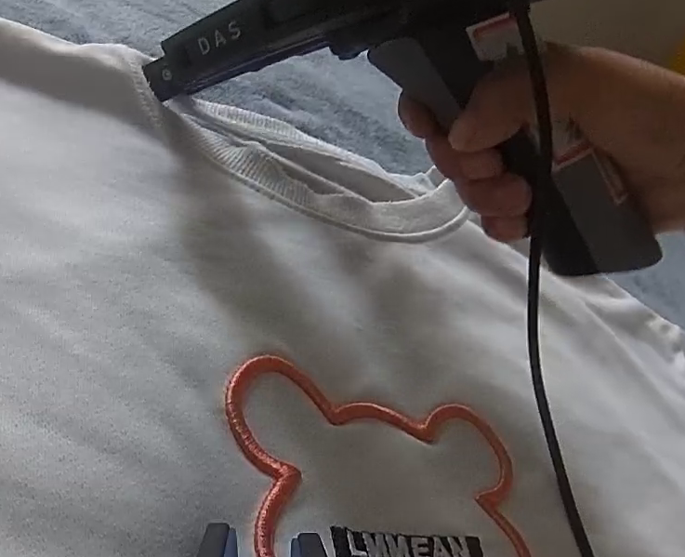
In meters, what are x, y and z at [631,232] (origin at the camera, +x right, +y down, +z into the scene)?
(0.106, -0.020, 0.242)

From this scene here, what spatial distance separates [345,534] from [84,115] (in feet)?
0.574

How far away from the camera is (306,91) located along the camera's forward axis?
392mm

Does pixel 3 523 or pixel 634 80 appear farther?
pixel 634 80

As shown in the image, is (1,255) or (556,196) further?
(556,196)

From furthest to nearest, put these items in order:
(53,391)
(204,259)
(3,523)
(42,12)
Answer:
(42,12)
(204,259)
(53,391)
(3,523)

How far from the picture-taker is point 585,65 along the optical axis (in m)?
0.223

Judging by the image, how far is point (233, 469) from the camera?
16.2 centimetres

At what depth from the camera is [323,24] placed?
0.215 m

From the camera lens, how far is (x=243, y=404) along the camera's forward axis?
0.592 feet

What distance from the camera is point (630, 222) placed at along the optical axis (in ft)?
0.791

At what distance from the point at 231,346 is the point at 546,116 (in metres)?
0.129

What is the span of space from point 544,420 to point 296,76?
248 mm

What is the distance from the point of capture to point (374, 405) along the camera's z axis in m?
0.209

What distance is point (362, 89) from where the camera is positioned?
452 millimetres

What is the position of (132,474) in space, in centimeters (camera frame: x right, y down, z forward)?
(-4.6, 4.2, 14.4)

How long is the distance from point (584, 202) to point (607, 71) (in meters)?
0.048

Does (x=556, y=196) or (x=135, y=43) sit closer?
(x=556, y=196)

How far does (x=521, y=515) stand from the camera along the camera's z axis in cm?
21.2

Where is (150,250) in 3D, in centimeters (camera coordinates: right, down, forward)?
(-5.8, -0.9, 20.5)

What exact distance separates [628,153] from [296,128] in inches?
6.65

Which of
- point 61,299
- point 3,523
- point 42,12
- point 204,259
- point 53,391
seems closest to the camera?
point 3,523

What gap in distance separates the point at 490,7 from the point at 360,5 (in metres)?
0.044
